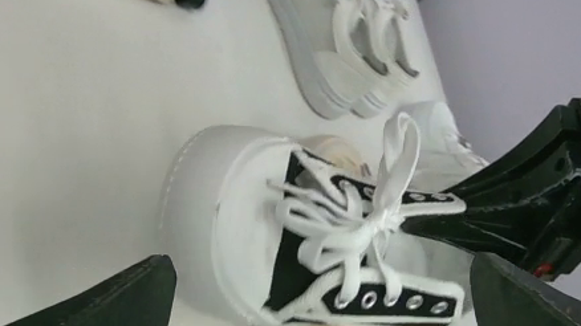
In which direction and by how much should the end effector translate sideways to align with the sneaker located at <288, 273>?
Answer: left: 15 millimeters
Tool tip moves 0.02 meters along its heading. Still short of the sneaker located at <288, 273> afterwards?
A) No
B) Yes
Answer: B
